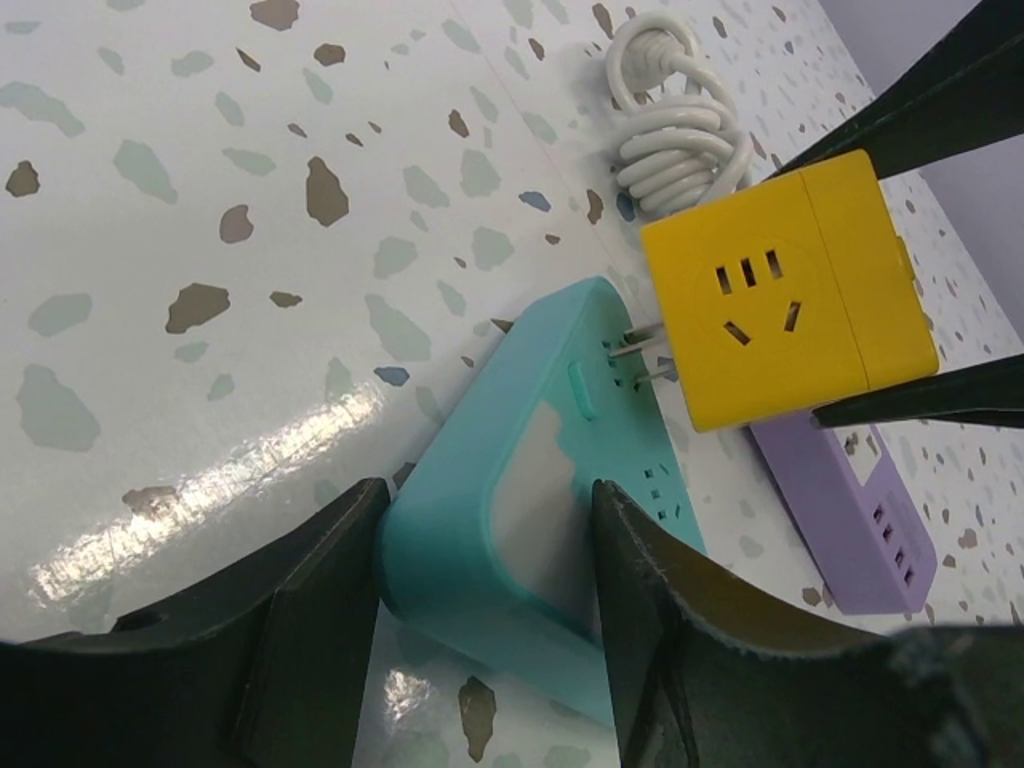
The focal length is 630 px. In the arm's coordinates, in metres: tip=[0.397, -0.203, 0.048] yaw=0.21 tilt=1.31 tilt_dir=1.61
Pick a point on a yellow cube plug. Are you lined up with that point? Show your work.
Yellow cube plug: pixel (784, 279)
Where the gripper would land if it went straight down: (487, 492)
Gap right in the image: about 0.055 m
Gap up in the image: about 0.050 m
Image right, in the arm's axes = (cos(yaw), sin(yaw)) = (cos(0.21), sin(0.21)) = (0.978, 0.208)
Image up, in the arm's axes = (-sin(yaw), cos(yaw)) = (-0.208, 0.978)
Move = gap right * image right + gap up * image up = 0.055 * (0.978, 0.208) + 0.050 * (-0.208, 0.978) = (0.043, 0.060) m
New position = tip + move = (0.397, -0.203) + (0.043, 0.060) = (0.440, -0.143) m
Distance to move = sqrt(0.043^2 + 0.060^2) = 0.074 m
Lined up (within 0.02 m)? 0.074 >= 0.02, so no
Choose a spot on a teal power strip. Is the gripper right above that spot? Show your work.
Teal power strip: pixel (485, 564)
Where the gripper would land if it went straight down: (487, 492)
Gap right in the image: about -0.014 m
Gap up in the image: about -0.022 m
Image right, in the arm's axes = (cos(yaw), sin(yaw)) = (cos(0.21), sin(0.21)) = (0.978, 0.208)
Image up, in the arm's axes = (-sin(yaw), cos(yaw)) = (-0.208, 0.978)
Move = gap right * image right + gap up * image up = -0.014 * (0.978, 0.208) + (-0.022) * (-0.208, 0.978) = (-0.009, -0.024) m
New position = tip + move = (0.397, -0.203) + (-0.009, -0.024) = (0.388, -0.227) m
Distance to move = sqrt((-0.009)^2 + (-0.024)^2) = 0.026 m
Lined up (within 0.02 m)? 0.026 >= 0.02, so no
